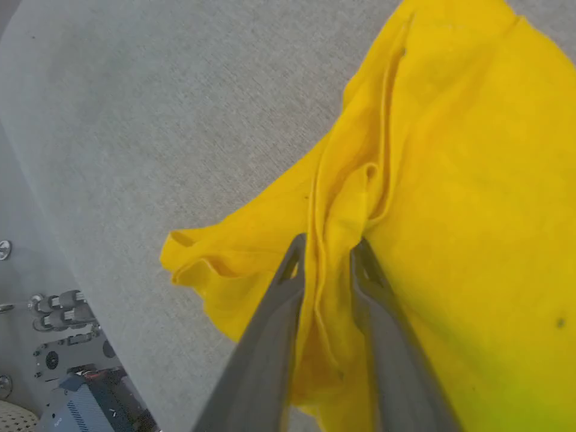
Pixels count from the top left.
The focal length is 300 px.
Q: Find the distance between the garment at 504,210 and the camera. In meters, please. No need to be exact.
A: 0.10 meters.
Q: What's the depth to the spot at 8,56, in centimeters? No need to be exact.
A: 23 centimeters.
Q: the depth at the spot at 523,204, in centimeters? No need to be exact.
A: 9 centimeters.
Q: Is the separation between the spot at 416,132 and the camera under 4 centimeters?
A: Nope.
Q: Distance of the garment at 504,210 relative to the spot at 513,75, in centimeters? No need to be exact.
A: 5 centimeters.
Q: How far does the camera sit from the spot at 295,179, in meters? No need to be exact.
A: 0.12 meters.
